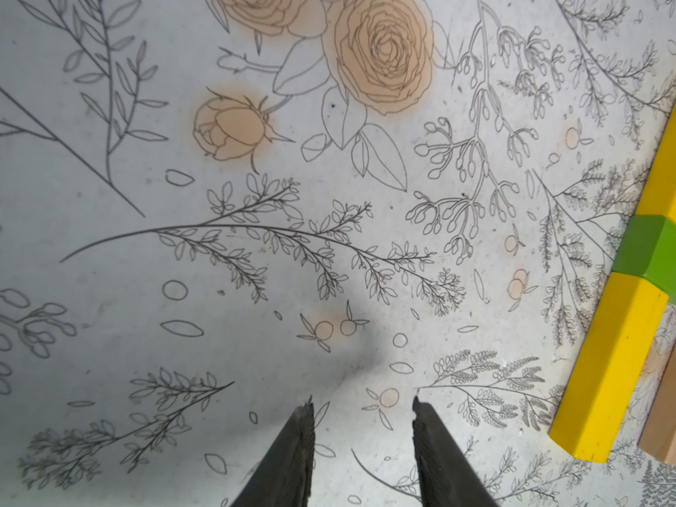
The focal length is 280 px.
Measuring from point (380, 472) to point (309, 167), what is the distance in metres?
0.12

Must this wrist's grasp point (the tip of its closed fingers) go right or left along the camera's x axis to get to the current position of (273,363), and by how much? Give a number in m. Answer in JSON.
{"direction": "left", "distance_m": 0.028}

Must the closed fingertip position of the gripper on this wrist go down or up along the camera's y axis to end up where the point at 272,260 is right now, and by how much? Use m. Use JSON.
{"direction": "up", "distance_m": 0.048}

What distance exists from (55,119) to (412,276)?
112 mm

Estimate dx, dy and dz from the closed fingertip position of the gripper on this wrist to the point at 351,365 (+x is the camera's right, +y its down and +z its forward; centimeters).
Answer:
(-0.1, -1.1, 1.1)

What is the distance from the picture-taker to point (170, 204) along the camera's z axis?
0.08 metres

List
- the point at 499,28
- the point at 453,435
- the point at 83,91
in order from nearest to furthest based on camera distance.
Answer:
the point at 83,91
the point at 499,28
the point at 453,435

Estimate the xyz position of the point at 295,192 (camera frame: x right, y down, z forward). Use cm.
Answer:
(-1.3, -1.8, 9.3)

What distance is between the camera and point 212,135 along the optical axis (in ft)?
0.28

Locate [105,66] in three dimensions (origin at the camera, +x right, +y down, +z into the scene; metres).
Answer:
(-0.059, -0.044, 0.076)

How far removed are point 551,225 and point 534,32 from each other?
76mm

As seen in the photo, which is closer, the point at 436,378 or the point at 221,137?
the point at 221,137

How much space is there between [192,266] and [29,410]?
53mm

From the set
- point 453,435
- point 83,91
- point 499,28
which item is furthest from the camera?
point 453,435

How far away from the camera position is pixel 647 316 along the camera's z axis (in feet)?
0.44

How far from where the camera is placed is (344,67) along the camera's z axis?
0.09 m

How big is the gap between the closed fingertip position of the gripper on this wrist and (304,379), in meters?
0.02

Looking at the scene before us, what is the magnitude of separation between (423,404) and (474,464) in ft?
0.26

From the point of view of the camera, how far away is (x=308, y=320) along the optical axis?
100 millimetres

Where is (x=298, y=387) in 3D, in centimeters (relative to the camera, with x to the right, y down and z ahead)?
(-1.3, 4.4, 10.2)

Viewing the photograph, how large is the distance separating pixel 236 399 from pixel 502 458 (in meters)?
0.13

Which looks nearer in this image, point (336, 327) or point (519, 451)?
point (336, 327)

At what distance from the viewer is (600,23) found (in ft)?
0.39

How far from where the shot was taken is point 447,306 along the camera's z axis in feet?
0.38

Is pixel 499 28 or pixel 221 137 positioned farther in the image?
pixel 499 28

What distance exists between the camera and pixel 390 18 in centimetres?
9.4

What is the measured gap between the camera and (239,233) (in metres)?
0.09
